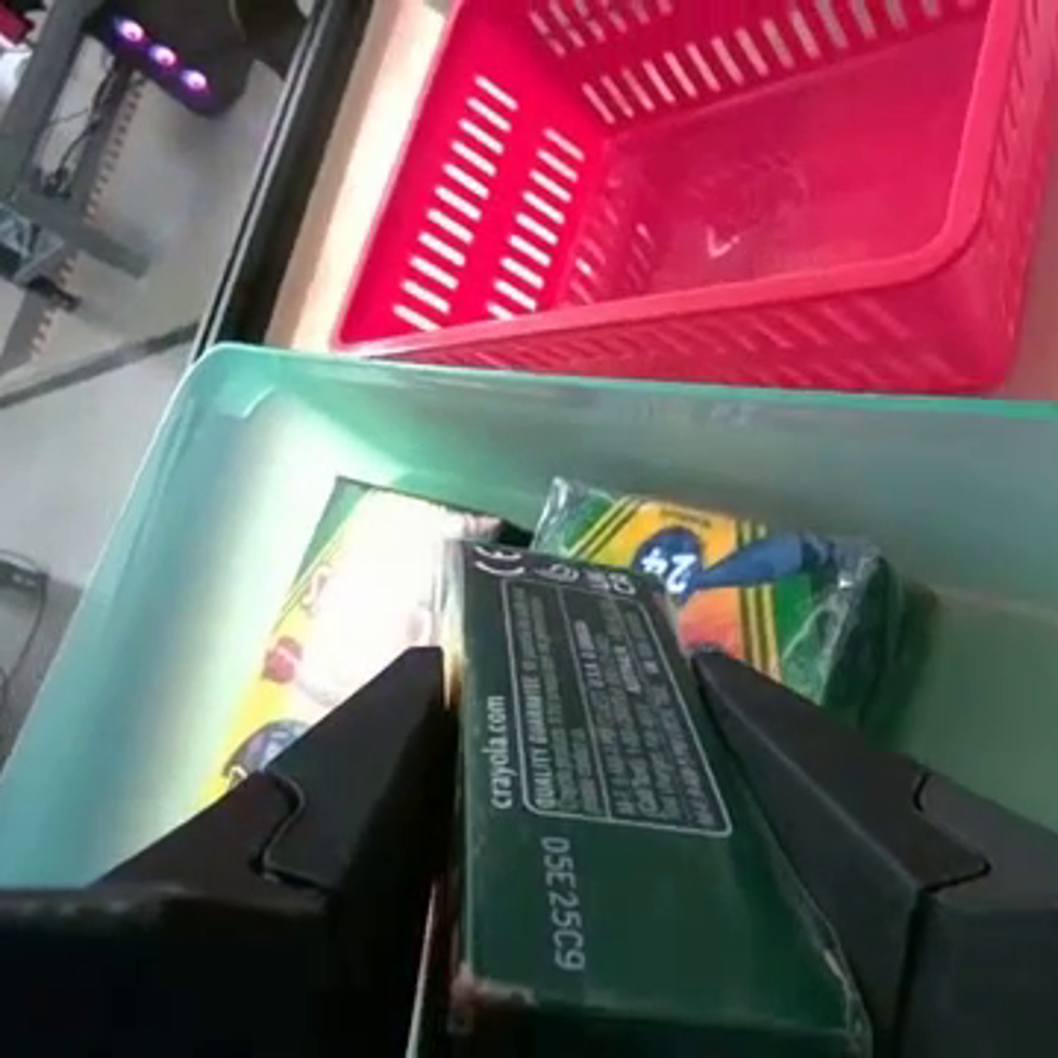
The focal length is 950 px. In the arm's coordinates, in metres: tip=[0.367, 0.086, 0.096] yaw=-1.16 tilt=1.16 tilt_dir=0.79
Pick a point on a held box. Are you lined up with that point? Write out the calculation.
Held box: pixel (583, 800)
Where the gripper would land if lowered straight down: (582, 701)
Gap right in the picture ≈ 0.011 m
Gap up in the picture ≈ -0.021 m
Picture right, in the arm's axes = (cos(yaw), sin(yaw)) = (cos(-1.16), sin(-1.16)) = (0.399, -0.917)
Picture up, in the arm's axes = (-sin(yaw), cos(yaw)) = (0.917, 0.399)
Move = gap right · picture right + gap up · picture up = 0.011 · (0.399, -0.917) + (-0.021) · (0.917, 0.399) = (-0.015, -0.018) m
Target = tip + move = (0.367, 0.086) + (-0.015, -0.018) = (0.352, 0.068) m
Length of the move = √((-0.015)² + (-0.018)²) = 0.023 m
Lined up (within 0.02 m)? 0.023 ≥ 0.02, so no
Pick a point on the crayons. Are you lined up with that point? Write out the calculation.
Crayons: pixel (730, 589)
Where the gripper would land if lowered straight down: (582, 701)
Gap right in the picture ≈ -0.001 m
Gap up in the picture ≈ 0.041 m
Picture right, in the arm's axes = (cos(yaw), sin(yaw)) = (cos(-1.16), sin(-1.16)) = (0.399, -0.917)
Picture up, in the arm's axes = (-sin(yaw), cos(yaw)) = (0.917, 0.399)
Move = gap right · picture right + gap up · picture up = -0.001 · (0.399, -0.917) + 0.041 · (0.917, 0.399) = (0.037, 0.017) m
Target = tip + move = (0.367, 0.086) + (0.037, 0.017) = (0.404, 0.103) m
Length of the move = √(0.037² + 0.017²) = 0.041 m
Lined up (within 0.02 m)? 0.041 ≥ 0.02, so no
